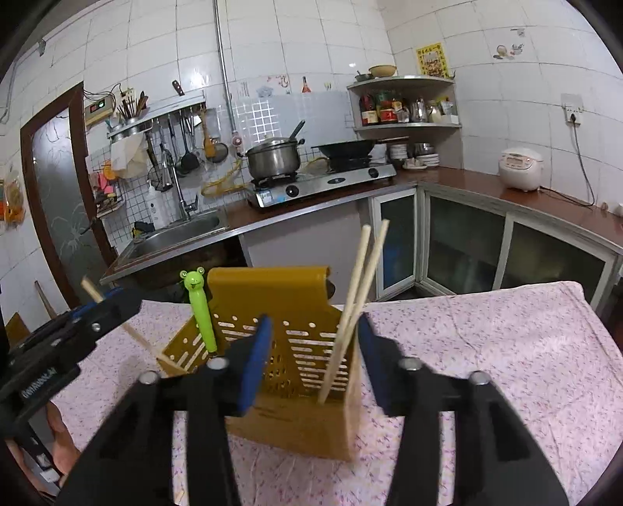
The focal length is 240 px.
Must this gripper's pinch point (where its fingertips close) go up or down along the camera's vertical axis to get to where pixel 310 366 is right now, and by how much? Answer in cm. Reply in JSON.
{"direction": "down", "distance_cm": 7.1}

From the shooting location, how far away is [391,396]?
0.066m

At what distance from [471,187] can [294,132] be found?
84.1cm

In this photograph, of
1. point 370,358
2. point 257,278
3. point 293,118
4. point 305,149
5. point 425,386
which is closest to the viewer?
point 425,386

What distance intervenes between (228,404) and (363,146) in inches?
49.60

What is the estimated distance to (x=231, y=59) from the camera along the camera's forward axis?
101.9 centimetres

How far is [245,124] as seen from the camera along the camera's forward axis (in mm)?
1218

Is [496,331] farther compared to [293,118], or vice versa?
[293,118]

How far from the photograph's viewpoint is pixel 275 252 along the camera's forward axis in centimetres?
101.2

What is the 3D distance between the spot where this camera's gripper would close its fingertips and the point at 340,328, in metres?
0.046

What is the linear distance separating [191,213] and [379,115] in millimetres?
1349

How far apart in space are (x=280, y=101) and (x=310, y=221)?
848mm

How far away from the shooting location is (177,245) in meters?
0.802

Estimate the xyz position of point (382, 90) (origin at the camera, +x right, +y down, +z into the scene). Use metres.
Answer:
(0.492, -1.153, 1.341)

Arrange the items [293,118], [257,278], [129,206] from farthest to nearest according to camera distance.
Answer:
[293,118] > [129,206] > [257,278]

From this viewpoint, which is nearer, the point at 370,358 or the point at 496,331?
the point at 370,358

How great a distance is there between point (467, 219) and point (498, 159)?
1.984 ft

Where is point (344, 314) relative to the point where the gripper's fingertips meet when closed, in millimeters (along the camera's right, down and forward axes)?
(22, 6, 38)

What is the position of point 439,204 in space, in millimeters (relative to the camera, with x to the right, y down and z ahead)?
(651, -260, 1085)

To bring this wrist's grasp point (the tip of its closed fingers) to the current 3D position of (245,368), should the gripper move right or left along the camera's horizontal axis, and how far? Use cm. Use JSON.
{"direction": "left", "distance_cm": 2.6}

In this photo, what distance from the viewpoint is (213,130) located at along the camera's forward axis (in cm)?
112.2

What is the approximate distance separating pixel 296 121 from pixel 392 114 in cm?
62.6

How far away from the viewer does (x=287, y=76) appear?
120.1cm

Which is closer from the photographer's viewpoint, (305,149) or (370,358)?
(370,358)

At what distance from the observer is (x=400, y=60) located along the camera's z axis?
135.1 cm

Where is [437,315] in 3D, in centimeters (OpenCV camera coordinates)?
(18.5, 8.8, 31.2)

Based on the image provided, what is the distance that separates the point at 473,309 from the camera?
0.300 metres
